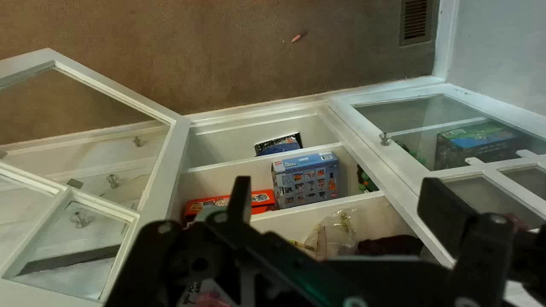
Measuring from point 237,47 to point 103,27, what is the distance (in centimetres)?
46.3

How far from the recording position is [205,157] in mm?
1220

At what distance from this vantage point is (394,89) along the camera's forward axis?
1.251 metres

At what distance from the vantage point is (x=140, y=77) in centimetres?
117.7

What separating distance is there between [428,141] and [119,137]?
101.3 cm

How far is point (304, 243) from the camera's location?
739 mm

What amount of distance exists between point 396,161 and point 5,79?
93.4 centimetres

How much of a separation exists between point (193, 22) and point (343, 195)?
0.800 meters

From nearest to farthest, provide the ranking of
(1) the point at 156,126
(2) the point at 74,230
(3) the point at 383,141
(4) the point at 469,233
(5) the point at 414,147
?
1. (4) the point at 469,233
2. (2) the point at 74,230
3. (3) the point at 383,141
4. (5) the point at 414,147
5. (1) the point at 156,126

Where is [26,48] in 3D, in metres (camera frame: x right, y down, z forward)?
(-0.858, -0.365, 1.078)

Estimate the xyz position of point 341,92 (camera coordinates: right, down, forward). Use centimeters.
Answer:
(27.1, -25.6, 129.2)

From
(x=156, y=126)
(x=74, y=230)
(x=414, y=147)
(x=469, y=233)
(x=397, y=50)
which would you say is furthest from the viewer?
(x=397, y=50)

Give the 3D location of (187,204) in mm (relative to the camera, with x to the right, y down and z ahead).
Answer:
(-270, 153, 959)

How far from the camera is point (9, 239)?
481mm

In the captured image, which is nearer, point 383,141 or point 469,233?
point 469,233

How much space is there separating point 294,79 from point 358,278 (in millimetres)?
1223

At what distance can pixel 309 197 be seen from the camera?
962mm

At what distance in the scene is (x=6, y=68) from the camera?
721 millimetres

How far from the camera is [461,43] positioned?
113.9 centimetres

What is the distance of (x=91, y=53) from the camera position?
1113 millimetres

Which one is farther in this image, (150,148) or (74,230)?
(150,148)

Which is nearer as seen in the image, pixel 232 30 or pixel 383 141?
pixel 383 141

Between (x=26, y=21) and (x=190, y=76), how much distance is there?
54.1 cm
